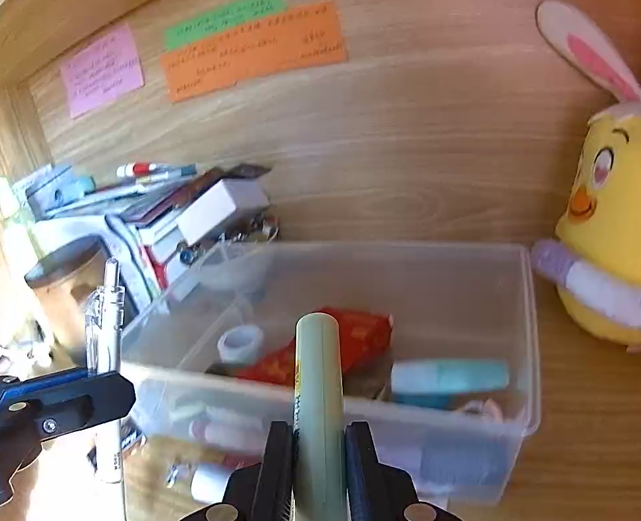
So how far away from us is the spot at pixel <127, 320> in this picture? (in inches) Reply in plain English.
The spot at pixel <127, 320> appears at a camera distance of 15.2 inches.
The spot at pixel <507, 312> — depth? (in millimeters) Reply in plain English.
The distance between the lens and the spot at pixel <507, 312> is 285 millimeters.
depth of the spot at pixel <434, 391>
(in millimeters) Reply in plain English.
Looking through the camera, the spot at pixel <434, 391> is about 224 millimeters away.
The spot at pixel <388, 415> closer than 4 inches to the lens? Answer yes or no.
No.
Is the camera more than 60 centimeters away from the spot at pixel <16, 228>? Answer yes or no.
No.
